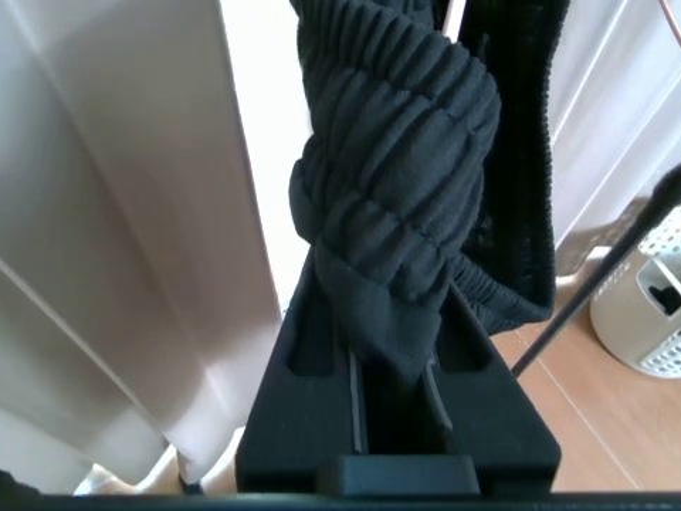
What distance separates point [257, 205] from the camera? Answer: Roughly 536 millimeters.
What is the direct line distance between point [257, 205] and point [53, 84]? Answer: They're about 235 millimeters apart.
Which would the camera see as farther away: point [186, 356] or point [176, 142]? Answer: Point [186, 356] is deeper.
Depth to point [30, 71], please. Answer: Close to 333 millimeters.
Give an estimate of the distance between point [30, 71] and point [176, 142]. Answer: About 131 millimeters, straight-line.
